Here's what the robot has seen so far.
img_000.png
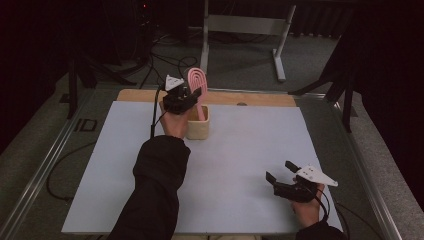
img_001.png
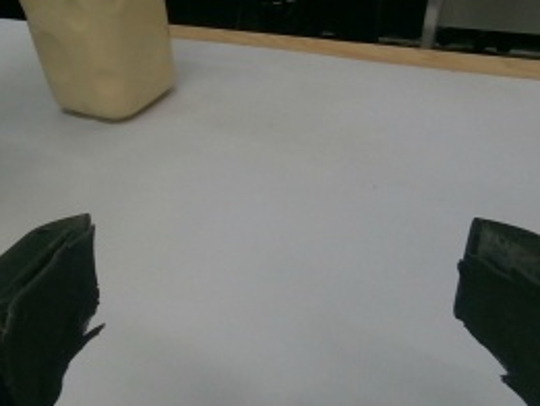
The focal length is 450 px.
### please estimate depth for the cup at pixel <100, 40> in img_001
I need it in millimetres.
That's 299 mm.

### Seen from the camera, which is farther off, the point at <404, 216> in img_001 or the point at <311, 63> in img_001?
the point at <311, 63> in img_001

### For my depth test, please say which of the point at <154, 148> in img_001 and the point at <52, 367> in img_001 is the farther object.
The point at <154, 148> in img_001, by depth.

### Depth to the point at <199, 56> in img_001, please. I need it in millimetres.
Approximately 447 mm.

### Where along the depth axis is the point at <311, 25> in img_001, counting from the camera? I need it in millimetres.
I'd say 1981 mm.

